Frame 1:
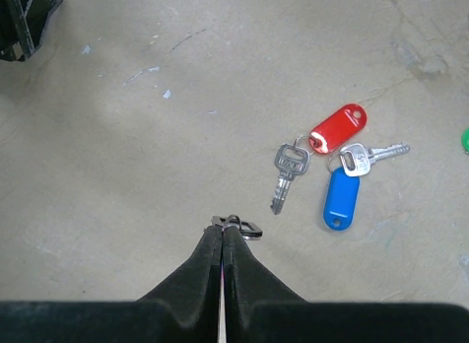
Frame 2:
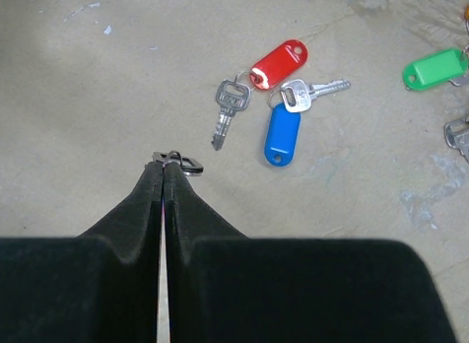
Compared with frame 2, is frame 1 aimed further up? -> yes
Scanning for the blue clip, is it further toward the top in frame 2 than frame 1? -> yes
